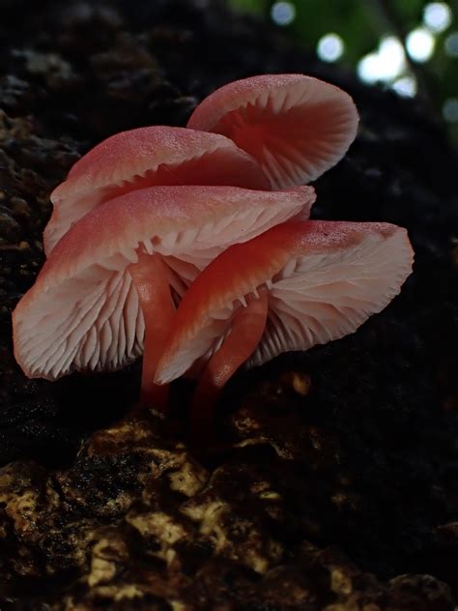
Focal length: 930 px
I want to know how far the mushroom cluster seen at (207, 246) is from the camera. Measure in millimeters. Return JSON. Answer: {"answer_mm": 58}
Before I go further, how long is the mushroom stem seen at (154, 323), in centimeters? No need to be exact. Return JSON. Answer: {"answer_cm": 1}
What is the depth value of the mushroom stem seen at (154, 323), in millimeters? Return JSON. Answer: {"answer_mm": 62}
